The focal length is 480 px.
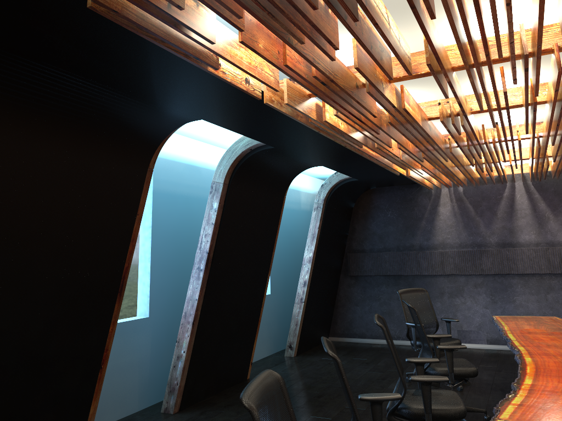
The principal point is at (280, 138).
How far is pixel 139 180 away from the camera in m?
4.62

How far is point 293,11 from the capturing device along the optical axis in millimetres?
2396

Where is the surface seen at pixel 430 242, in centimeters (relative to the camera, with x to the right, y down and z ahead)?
(292, 204, 940)

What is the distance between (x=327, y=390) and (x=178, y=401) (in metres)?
1.97

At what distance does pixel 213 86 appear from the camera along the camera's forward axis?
3671 mm

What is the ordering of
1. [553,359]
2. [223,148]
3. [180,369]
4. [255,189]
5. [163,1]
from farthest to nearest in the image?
[223,148] → [255,189] → [180,369] → [553,359] → [163,1]

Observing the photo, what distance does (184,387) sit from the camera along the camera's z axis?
573 cm

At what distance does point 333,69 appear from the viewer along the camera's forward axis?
3269 millimetres

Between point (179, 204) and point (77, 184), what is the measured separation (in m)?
3.03

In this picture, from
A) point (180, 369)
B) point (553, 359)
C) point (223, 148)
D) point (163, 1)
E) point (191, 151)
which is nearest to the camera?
point (163, 1)

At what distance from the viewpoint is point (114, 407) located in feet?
17.9

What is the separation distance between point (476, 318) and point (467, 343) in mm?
482

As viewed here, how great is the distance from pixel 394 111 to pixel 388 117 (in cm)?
14

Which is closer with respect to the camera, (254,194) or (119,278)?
(119,278)

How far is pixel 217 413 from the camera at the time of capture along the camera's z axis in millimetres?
5587

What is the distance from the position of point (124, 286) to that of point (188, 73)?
2.44m

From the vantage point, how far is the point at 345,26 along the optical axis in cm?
247

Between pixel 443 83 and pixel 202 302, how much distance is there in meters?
3.97

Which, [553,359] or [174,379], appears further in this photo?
[174,379]

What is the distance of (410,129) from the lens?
481 cm

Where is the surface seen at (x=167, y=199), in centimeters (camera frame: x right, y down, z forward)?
(-160, 85, 674)

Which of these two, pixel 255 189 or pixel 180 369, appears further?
pixel 255 189

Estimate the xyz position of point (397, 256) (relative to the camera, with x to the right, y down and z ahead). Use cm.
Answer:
(233, 237, 961)
